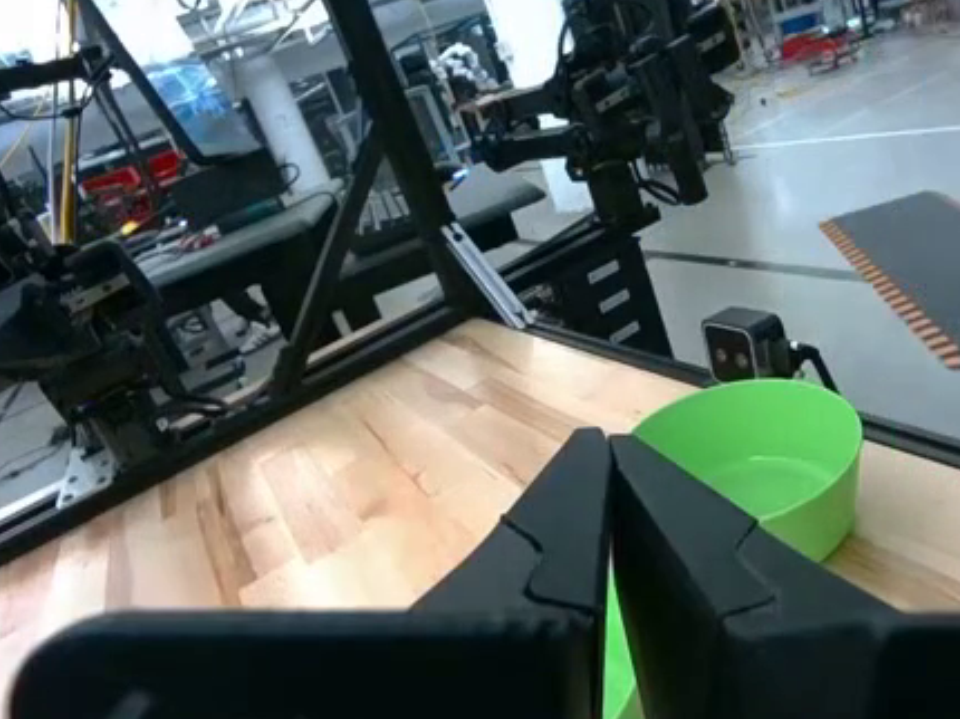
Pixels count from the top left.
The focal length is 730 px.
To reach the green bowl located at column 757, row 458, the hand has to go right.
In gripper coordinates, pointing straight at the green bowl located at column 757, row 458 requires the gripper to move down.
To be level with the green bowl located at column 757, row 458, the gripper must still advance 23.3 centimeters.
